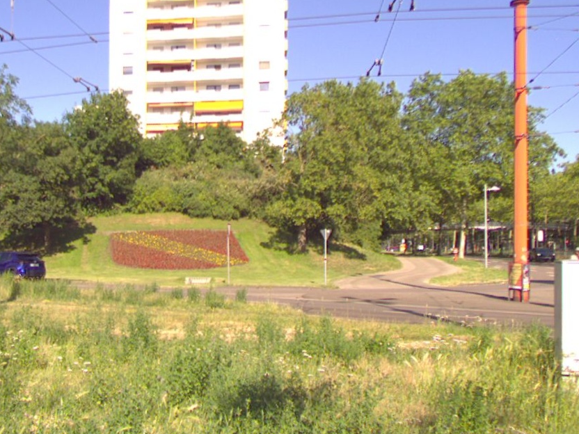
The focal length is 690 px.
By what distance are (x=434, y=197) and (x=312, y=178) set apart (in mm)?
28720

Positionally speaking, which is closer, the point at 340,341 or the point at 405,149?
the point at 340,341

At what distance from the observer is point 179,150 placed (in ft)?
196

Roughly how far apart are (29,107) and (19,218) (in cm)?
1856

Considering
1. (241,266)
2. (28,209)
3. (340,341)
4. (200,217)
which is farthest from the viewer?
(200,217)

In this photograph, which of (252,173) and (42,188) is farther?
(252,173)

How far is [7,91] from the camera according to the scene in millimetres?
23933

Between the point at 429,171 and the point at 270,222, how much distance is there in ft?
93.0

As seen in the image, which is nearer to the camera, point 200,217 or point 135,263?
point 135,263

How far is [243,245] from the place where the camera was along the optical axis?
49.4 m

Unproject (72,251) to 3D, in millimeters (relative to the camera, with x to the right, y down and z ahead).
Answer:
(-14873, 2307, 45998)

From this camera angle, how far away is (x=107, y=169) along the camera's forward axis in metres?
51.1

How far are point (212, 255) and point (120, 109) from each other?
14198 millimetres

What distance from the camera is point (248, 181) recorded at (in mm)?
58398

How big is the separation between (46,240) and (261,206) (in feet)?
56.8

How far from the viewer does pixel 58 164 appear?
41.9m

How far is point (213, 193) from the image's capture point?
53.7 meters

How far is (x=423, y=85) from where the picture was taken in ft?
256

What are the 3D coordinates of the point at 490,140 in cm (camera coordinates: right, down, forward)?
(1879, -717, 7242)

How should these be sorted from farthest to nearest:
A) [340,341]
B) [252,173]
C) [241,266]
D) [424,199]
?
[424,199]
[252,173]
[241,266]
[340,341]

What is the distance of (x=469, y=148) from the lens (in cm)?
7519

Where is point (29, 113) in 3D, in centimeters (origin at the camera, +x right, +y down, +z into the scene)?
(-923, -364, 2368)

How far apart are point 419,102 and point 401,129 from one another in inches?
211
